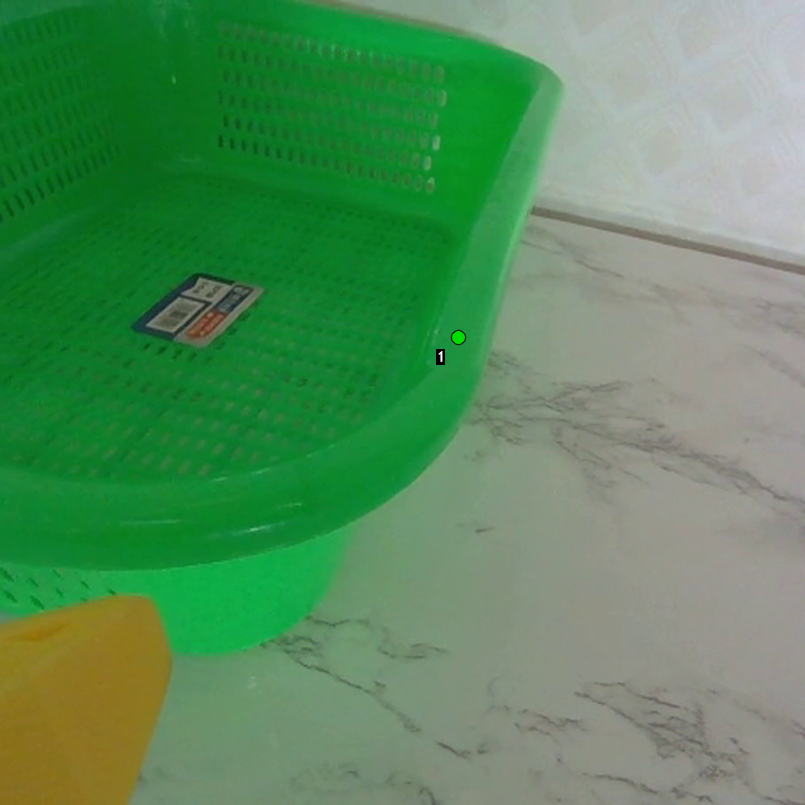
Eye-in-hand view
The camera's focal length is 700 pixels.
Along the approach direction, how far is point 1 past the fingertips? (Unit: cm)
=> 8.4 cm
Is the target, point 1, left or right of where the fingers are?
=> left
